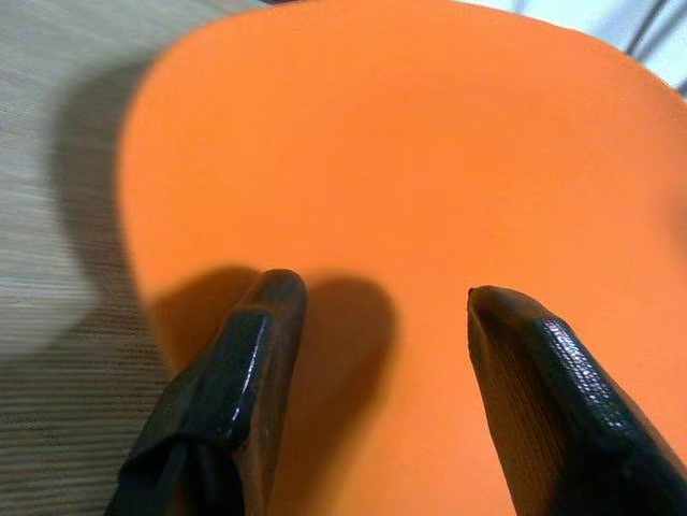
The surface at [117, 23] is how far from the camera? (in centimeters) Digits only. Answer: 17
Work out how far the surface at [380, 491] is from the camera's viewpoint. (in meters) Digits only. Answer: 0.09
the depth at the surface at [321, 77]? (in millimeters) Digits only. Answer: 140
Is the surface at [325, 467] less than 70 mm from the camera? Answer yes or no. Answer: no
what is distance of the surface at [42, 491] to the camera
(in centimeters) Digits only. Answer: 8
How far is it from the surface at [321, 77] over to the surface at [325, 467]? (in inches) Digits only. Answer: 4
